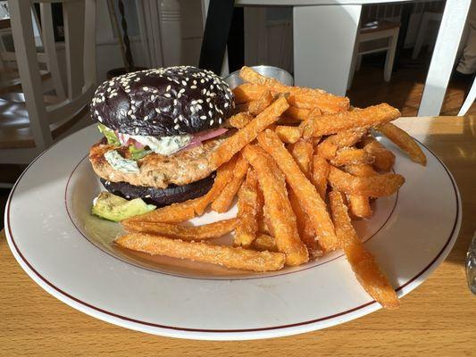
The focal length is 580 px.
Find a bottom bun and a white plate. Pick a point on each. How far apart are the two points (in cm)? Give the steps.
Bottom bun: at (161, 193), depth ~ 42.2 cm
White plate: at (205, 286), depth ~ 32.8 cm
Difference across the image ~ 6.3 cm
Depth difference = 42.2 - 32.8 = 9.4 cm
Total distance = sqrt(difference across the image**2 + depth difference**2) = sqrt(6.3**2 + 9.4**2) = 11.3 cm
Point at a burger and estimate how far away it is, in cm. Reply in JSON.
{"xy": [159, 132], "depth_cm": 41.8}
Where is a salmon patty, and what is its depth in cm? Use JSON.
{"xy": [159, 166], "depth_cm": 41.7}
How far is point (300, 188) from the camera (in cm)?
35.9
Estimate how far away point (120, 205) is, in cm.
42.1
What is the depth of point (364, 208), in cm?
37.2
